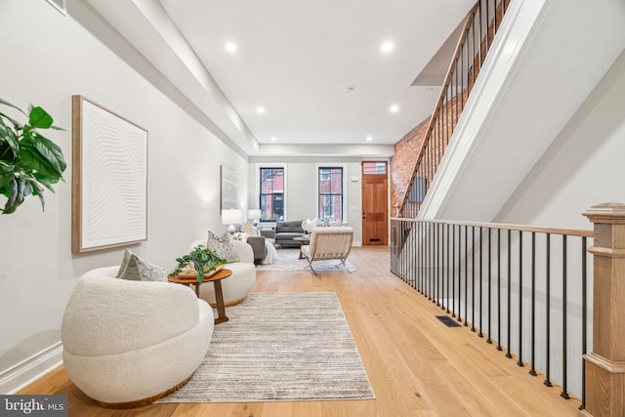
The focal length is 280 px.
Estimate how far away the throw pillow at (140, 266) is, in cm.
164.1
